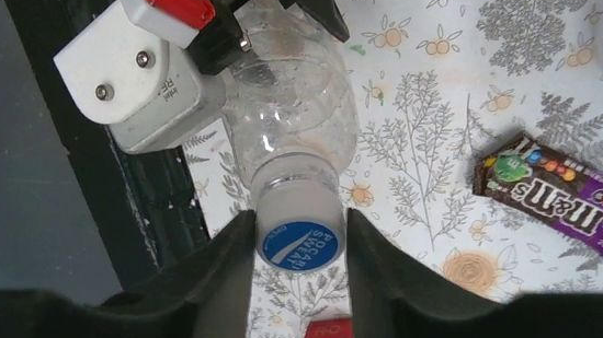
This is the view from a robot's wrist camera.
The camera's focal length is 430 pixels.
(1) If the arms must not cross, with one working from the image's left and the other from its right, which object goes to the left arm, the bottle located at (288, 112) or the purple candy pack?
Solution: the bottle
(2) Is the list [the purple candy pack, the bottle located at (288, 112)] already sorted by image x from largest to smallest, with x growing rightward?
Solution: yes
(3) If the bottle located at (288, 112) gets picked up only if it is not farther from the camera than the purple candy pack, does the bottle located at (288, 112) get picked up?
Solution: yes
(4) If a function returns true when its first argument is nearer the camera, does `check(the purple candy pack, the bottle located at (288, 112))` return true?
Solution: no
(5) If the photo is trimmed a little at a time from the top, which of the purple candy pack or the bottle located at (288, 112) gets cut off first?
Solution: the bottle
